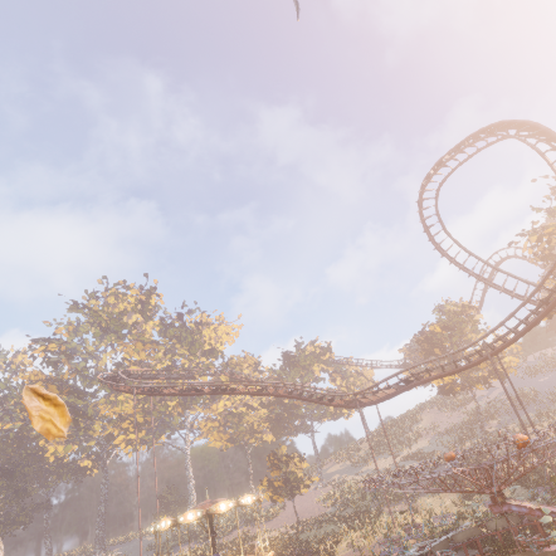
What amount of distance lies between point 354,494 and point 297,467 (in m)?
7.37

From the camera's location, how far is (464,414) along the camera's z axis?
60.9 m

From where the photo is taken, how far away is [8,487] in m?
56.5

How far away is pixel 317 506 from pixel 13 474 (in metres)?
40.7

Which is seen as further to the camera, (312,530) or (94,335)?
(94,335)

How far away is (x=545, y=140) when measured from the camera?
2290cm

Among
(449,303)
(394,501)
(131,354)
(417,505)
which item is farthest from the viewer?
(131,354)

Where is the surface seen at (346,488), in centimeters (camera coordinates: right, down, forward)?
(834, 2493, 4912)

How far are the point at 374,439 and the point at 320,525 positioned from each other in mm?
35987

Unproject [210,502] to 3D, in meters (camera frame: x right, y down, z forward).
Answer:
(-4.63, 15.80, 29.96)

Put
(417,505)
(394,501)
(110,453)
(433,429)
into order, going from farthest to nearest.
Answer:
(110,453) → (433,429) → (394,501) → (417,505)

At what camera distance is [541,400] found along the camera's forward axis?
49.7m

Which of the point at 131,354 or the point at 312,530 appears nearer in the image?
the point at 312,530

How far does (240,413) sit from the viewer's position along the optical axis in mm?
68112

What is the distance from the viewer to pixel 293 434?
212 ft

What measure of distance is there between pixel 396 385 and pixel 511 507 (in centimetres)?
1367

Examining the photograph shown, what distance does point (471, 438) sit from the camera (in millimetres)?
49500

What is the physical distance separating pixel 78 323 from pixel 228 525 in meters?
39.6

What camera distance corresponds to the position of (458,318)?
44739mm

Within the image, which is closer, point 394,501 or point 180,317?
point 394,501

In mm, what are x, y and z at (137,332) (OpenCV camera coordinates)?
(-23468, 9058, 70689)

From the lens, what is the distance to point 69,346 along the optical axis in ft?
221

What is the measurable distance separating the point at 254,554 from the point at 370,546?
7876mm
